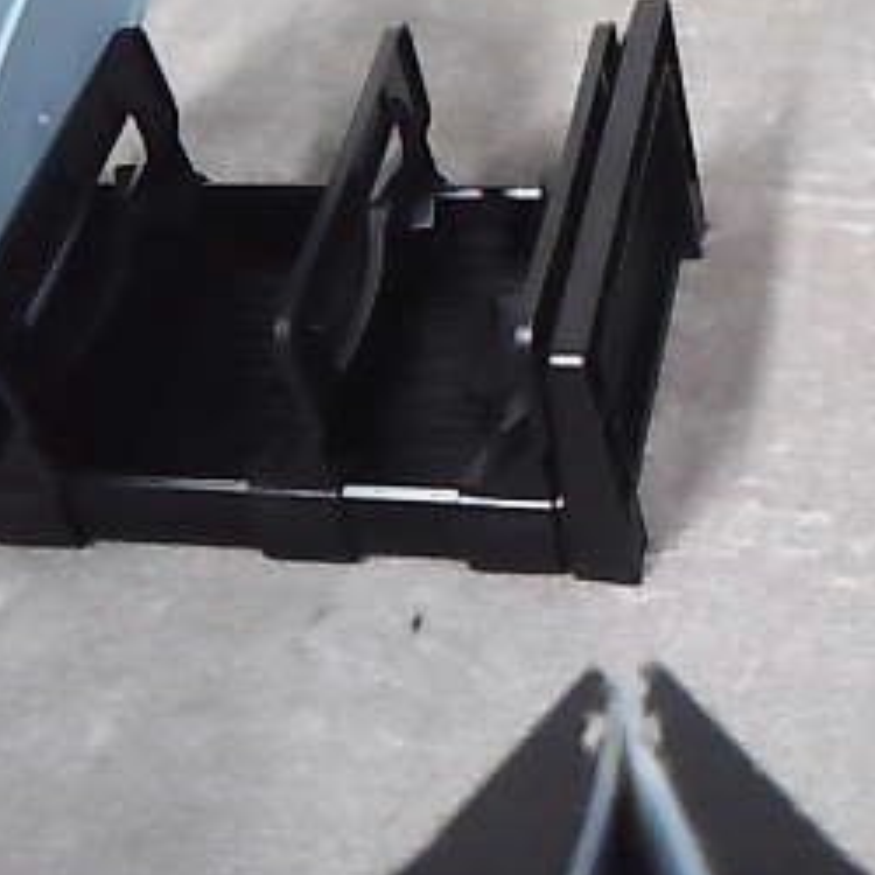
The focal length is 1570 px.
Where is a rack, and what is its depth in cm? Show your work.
Pixel: (393, 358)
Endpoints: (90, 78), (90, 540)
Apparent size = 540 - 78 = 462 px
True size ≈ 11.3 cm
Depth = focal length × true size / apparent size = 1570 × 11.3 / 462 = 38.4 cm
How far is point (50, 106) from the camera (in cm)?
36.2
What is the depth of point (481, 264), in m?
0.422
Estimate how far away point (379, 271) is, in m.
0.405
